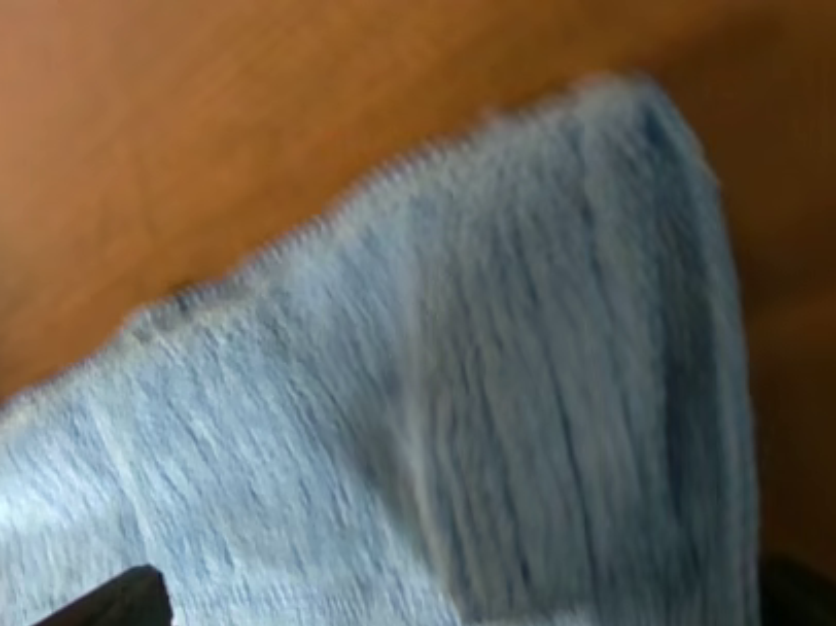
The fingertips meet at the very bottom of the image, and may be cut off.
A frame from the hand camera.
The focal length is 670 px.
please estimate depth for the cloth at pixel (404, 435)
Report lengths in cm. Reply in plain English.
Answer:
It's roughly 11.9 centimetres from the lens.
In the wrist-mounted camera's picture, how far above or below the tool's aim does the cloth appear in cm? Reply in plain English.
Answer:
You need 1.0 centimetres up.
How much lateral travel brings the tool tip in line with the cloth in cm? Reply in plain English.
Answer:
Just about 0.8 centimetres left.
